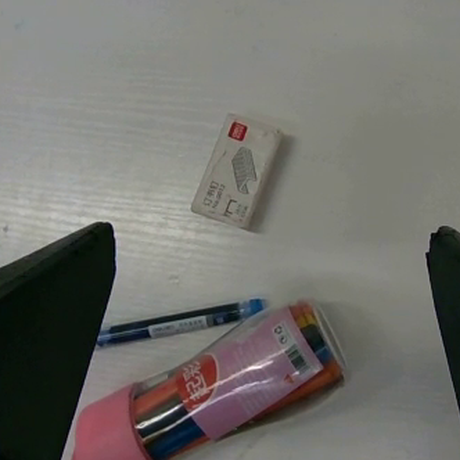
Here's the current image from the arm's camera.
What is the Euclidean distance from the gripper fingertips to the small white box seen at (x=233, y=182), in inches?
5.0 inches.

How far away from the viewer does the pen seen at (x=182, y=323) sit, in inches?
10.7 inches.

Estimate the left/right move needed to align the gripper with the pen seen at (x=182, y=323). Give it in inches.
1.9 inches to the left.

